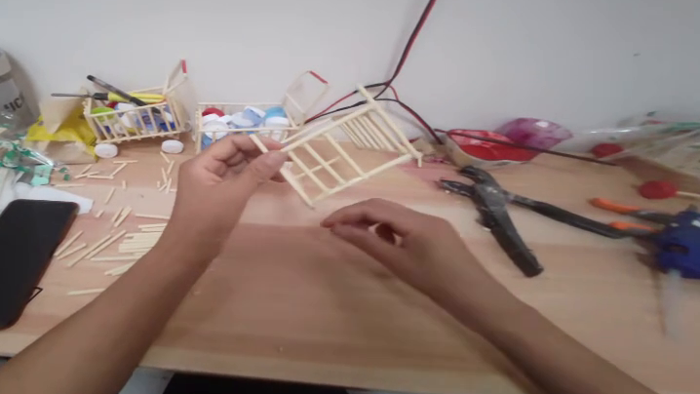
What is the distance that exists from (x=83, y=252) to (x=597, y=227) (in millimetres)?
580

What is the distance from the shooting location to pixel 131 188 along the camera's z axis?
333mm

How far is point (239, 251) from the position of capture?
317 mm

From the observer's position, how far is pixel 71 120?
0.33m

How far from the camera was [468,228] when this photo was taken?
0.45m

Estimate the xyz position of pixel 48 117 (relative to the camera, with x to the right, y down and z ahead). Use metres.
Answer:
(-0.373, -0.125, 0.280)

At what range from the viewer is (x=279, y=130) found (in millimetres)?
372

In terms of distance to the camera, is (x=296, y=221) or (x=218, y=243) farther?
(x=296, y=221)

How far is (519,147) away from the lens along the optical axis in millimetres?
565

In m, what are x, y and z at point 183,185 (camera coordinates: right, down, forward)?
(-0.119, -0.007, 0.209)

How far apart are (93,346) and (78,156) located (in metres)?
0.31

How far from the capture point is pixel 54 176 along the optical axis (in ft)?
0.99

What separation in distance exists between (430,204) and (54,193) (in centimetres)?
47.7

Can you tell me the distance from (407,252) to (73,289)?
0.29m

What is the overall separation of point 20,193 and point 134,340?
0.28 metres

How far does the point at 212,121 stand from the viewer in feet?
1.17

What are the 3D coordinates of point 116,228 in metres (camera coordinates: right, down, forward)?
(-0.248, 0.055, 0.294)

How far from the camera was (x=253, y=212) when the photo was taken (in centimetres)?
35.9

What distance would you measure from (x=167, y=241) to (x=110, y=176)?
23.7 cm
